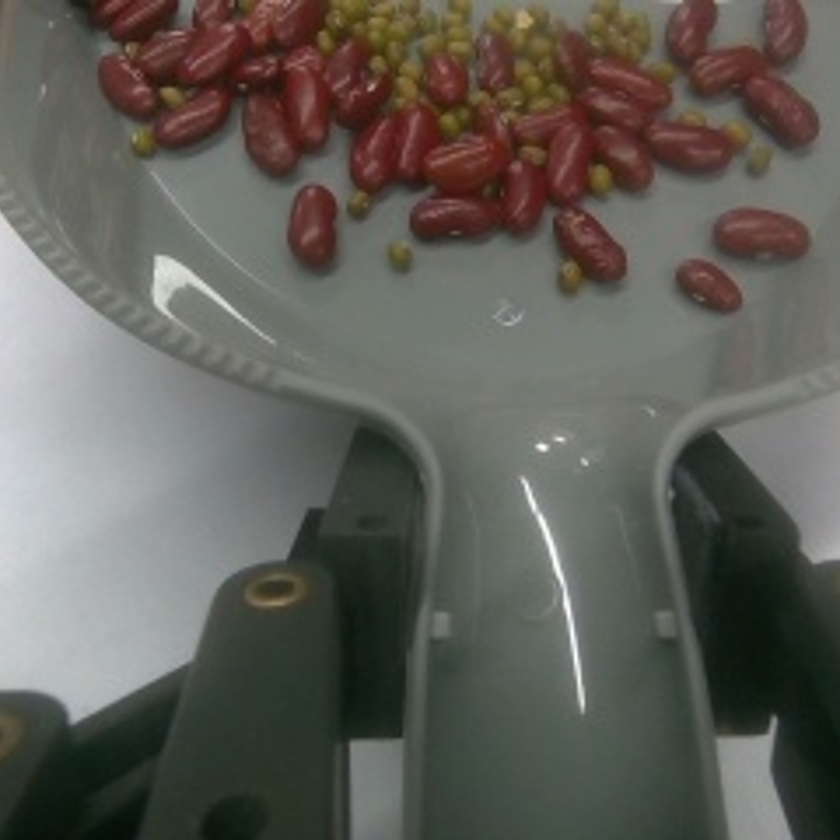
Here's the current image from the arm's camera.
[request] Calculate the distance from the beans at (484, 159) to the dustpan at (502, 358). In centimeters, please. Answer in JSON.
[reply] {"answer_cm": 3.5}
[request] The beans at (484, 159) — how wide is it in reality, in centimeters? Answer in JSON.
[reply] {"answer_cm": 1.3}
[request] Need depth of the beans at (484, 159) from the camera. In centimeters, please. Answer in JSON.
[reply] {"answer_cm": 12.4}
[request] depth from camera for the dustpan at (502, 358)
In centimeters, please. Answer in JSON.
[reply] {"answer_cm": 11.3}
